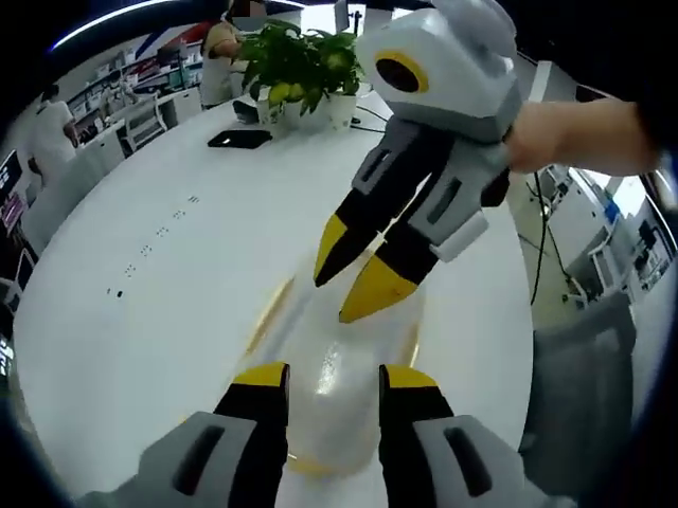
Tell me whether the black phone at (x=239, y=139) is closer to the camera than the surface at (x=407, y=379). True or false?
False.
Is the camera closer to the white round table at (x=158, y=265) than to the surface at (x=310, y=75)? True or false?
True.
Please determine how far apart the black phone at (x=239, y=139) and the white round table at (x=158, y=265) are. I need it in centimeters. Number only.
38.5
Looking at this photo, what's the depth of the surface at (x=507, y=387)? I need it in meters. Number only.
0.182
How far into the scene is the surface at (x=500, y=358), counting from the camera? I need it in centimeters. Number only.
20.7
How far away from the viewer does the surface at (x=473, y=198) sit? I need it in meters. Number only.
0.086
